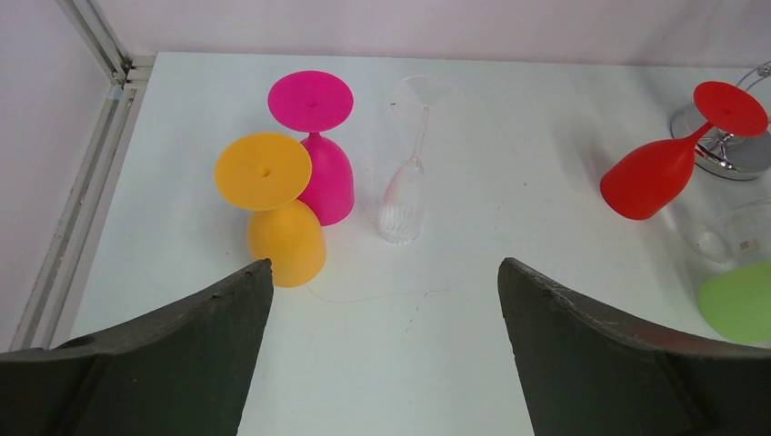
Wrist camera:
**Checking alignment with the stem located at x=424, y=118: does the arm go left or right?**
right

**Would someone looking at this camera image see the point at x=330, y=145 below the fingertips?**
no

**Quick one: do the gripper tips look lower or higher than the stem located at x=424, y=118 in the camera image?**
lower

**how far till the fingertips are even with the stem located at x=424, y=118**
about 7.2 in

